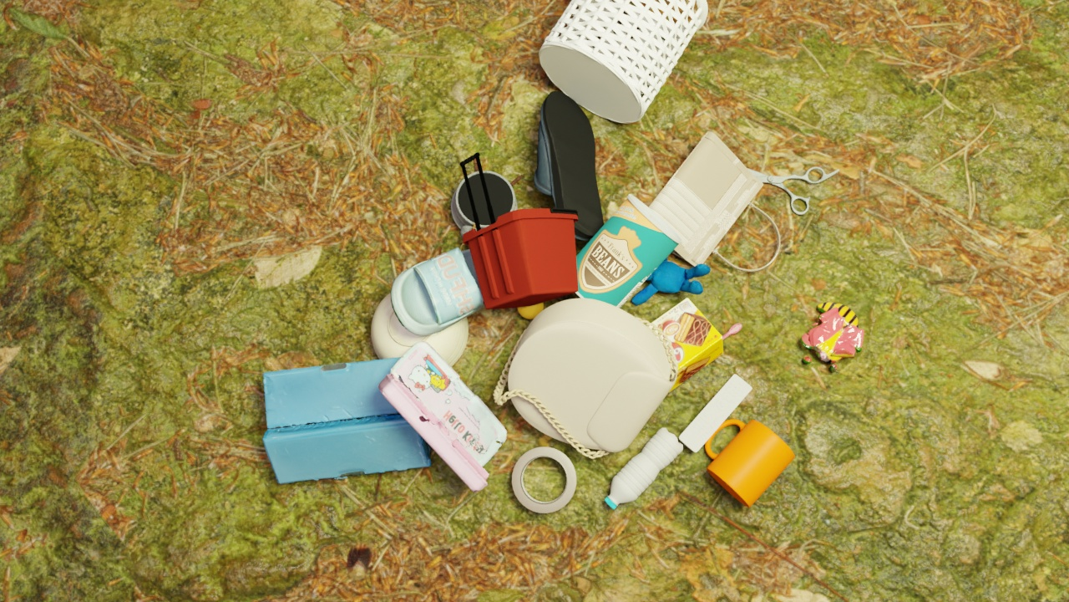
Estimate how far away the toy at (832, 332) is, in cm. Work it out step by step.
Opposite edges: (816, 306), (860, 349)
Physical size ≈ 9.1 cm
Size in pixels = √((860 - 816)² + (349 - 306)²) = 62 px
Focal length ≈ 770 px
Depth = focal length × physical size / size in pixels = 770 × 9.1 / 62 = 113.0 cm
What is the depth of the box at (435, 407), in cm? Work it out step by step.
Opposite edges: (385, 375), (487, 483)
Physical size ≈ 20.7 cm
Size in pixels = √((487 - 385)² + (483 - 375)²) = 149 px
Depth = focal length × physical size / size in pixels = 770 × 20.7 / 149 = 107.0 cm
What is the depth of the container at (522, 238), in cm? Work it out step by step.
Opposite edges: (479, 153), (480, 289)
Physical size ≈ 18.7 cm
Size in pixels = √((480 - 479)² + (289 - 153)²) = 136 px
Depth = focal length × physical size / size in pixels = 770 × 18.7 / 136 = 105.9 cm
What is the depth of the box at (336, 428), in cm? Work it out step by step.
Opposite edges: (268, 457), (423, 438)
Physical size ≈ 22.6 cm
Size in pixels = √((423 - 268)² + (457 - 438)²) = 156 px
Depth = focal length × physical size / size in pixels = 770 × 22.6 / 156 = 111.6 cm
